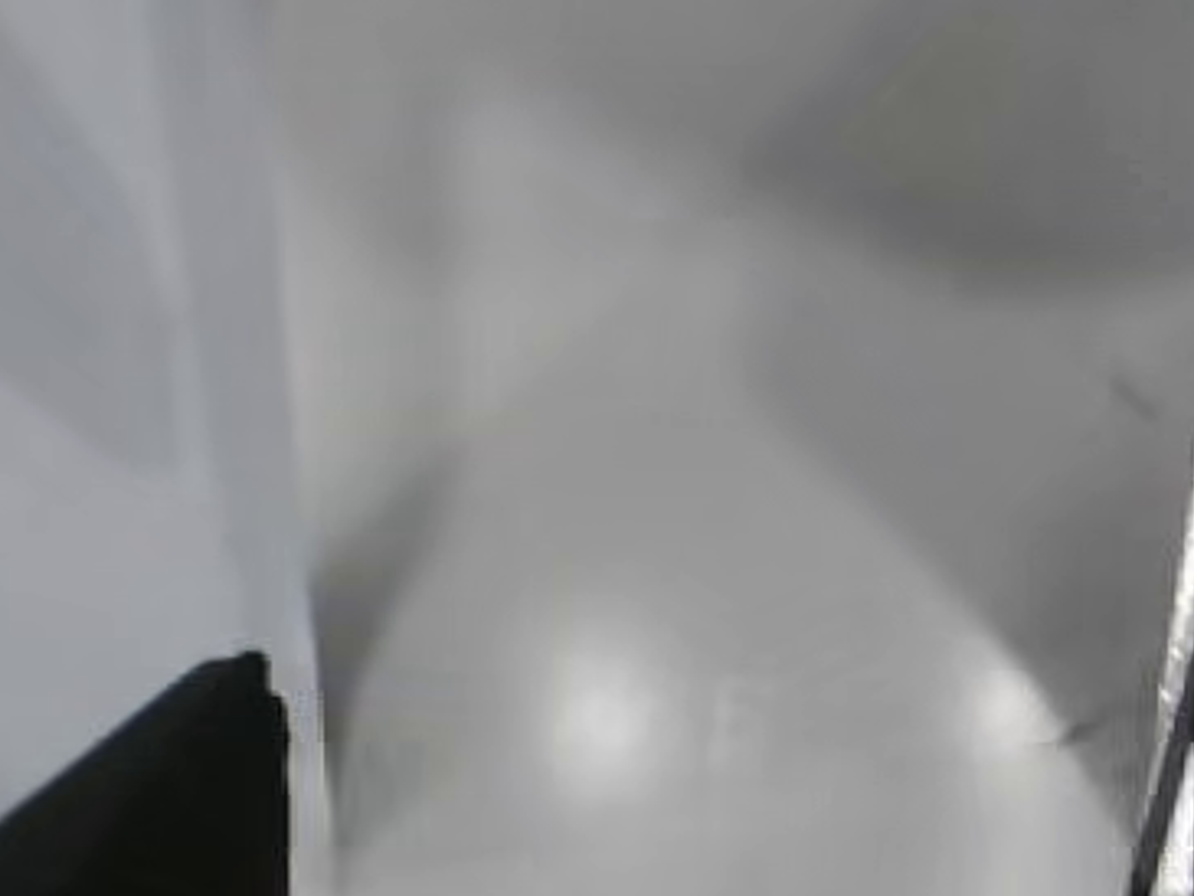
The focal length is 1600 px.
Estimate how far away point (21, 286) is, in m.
0.157
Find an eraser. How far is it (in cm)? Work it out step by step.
Position in the image: (744, 518)
Endpoints: (312, 533), (1175, 559)
Size in the image = √((1175 - 312)² + (559 - 533)²) = 863 px
Physical size ≈ 6.3 cm
Depth = focal length × physical size / size in the image = 1600 × 6.3 / 863 = 11.7 cm
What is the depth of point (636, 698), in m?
0.125
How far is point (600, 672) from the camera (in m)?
0.124
